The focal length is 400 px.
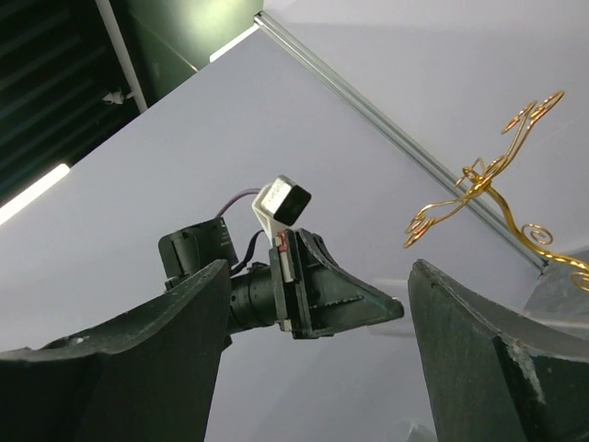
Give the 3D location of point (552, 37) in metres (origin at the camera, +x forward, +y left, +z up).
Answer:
(0.581, -0.398, 0.283)

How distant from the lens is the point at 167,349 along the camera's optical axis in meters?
0.089

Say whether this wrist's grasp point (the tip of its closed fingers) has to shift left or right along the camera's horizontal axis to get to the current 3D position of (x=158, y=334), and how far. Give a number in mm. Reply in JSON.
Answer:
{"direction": "left", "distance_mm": 38}

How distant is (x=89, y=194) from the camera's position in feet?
2.837

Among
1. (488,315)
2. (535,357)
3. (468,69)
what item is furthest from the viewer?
(468,69)

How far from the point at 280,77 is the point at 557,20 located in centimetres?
61.6

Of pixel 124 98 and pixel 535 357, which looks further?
pixel 124 98

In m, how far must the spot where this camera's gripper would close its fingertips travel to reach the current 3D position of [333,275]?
0.222

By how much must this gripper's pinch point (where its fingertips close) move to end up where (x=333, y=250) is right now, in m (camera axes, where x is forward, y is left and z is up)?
(0.741, -0.080, -0.050)

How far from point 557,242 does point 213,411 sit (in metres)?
0.822

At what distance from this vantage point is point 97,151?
2.933 ft

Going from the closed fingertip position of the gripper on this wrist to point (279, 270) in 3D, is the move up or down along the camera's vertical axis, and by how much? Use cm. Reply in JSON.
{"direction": "down", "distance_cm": 2.8}

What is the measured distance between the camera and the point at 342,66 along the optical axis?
0.969 metres

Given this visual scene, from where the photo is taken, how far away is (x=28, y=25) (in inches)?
72.88

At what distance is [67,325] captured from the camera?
788mm

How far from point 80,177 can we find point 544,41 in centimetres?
90.9

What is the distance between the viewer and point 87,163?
88.5 centimetres

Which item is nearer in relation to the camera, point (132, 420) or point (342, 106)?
point (132, 420)

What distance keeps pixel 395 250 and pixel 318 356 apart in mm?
293

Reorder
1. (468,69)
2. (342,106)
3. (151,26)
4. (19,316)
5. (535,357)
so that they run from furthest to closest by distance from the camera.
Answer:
(151,26), (342,106), (19,316), (468,69), (535,357)

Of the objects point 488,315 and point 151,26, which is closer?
point 488,315

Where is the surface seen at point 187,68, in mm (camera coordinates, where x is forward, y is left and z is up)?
(2020, 529, 758)

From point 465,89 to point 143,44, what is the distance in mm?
1932

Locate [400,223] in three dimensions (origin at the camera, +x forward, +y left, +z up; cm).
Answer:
(93.1, -25.4, -0.5)

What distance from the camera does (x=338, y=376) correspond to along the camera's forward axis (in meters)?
0.816

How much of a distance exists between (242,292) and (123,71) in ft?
8.075

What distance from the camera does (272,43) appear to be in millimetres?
1030
